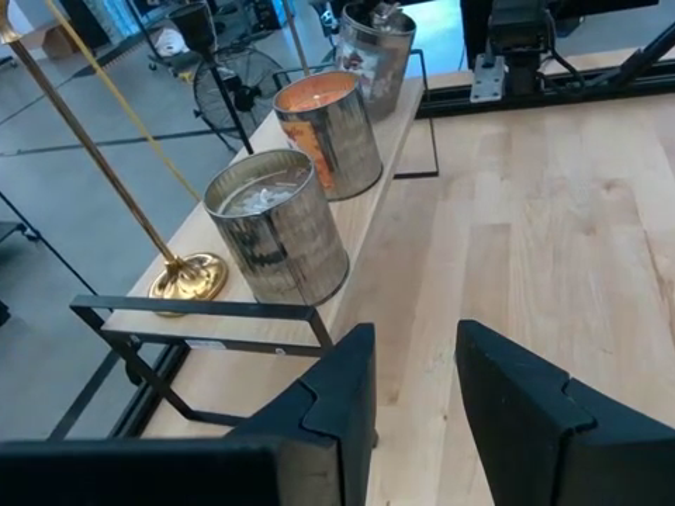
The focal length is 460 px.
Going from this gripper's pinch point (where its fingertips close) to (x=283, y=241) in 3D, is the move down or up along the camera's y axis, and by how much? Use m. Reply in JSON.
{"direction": "up", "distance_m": 0.027}

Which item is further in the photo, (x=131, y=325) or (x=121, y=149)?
(x=121, y=149)

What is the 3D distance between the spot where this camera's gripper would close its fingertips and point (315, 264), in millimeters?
199

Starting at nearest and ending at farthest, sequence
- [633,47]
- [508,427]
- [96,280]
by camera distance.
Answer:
1. [508,427]
2. [633,47]
3. [96,280]

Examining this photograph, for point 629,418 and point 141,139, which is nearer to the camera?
point 629,418

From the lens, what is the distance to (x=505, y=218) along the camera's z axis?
0.54 meters

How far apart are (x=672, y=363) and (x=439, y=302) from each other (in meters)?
0.21

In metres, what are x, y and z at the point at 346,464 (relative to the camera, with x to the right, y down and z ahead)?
(0.001, 0.029, 0.062)

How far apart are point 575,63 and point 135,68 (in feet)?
16.11

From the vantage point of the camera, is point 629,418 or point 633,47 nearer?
point 629,418

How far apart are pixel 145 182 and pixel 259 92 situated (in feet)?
3.12

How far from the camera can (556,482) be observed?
0.06 m

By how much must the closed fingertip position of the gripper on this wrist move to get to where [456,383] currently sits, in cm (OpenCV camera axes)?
(9.1, 9.9, 30.0)

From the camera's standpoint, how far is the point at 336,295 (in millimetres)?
323

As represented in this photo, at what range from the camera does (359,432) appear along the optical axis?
7.3 cm

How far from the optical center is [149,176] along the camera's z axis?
2.96m

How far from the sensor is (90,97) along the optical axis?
4.52m

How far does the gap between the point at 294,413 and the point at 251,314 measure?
0.755 feet

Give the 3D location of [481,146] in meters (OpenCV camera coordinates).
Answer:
(0.216, -0.159, 0.667)

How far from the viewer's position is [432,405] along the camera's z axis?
1.310 feet

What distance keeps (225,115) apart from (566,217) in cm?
247.1

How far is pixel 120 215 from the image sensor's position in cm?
270.0

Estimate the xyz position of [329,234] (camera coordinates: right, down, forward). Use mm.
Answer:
(-5, -13, 308)

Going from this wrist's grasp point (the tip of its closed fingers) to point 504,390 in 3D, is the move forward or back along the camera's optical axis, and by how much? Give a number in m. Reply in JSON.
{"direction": "back", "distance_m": 0.034}

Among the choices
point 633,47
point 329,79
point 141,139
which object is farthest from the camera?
point 141,139

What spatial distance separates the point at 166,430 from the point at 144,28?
4.78 meters

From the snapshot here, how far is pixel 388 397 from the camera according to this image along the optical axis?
1.371 feet
